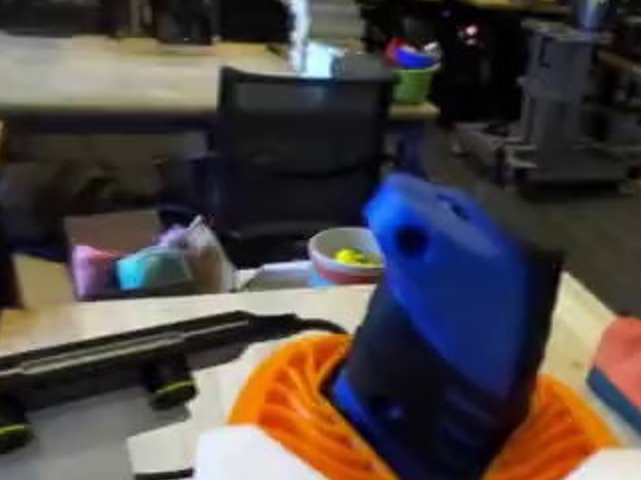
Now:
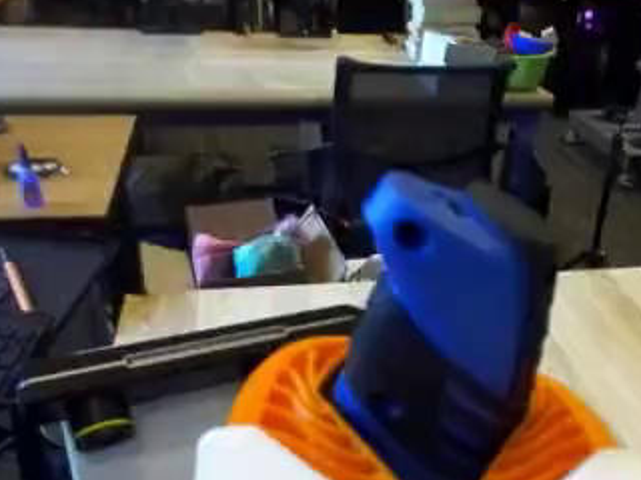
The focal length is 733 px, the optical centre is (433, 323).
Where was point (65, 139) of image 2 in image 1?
out of view
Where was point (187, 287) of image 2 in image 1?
[69, 299]
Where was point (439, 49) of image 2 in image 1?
[324, 60]
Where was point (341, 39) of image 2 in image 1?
[223, 47]
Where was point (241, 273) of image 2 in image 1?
[126, 284]
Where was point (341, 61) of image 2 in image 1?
[225, 70]
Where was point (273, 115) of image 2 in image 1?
[155, 123]
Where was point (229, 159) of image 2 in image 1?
[107, 167]
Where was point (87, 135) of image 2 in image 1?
out of view
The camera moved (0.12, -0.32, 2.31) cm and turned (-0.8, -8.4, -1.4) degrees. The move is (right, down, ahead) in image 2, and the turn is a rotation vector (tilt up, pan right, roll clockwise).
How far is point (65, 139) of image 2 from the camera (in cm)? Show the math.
Match in image 1: out of view, so can't triangulate
Depth ≈ 159.5 cm
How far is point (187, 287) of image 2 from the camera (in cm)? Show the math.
Match in image 1: (69, 299)
Lens distortion: small
Corrected for the turn = (69, 299) rotated by (0.8, 8.4, 1.4) degrees = (195, 283)
Shift in x = 195 − 187 = 8 px, too small to triangulate
Depth ≈ 115.4 cm
